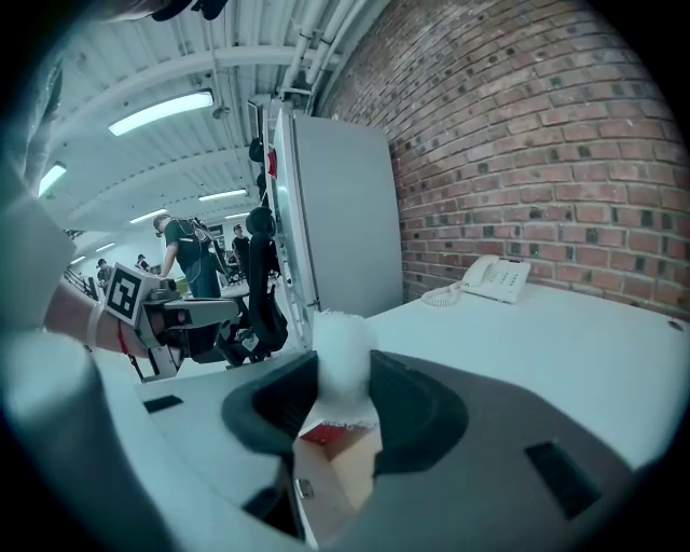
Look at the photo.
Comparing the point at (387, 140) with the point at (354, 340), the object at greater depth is the point at (387, 140).
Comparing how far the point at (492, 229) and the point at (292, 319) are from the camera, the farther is the point at (292, 319).
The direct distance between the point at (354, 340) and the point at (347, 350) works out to 0.8cm.
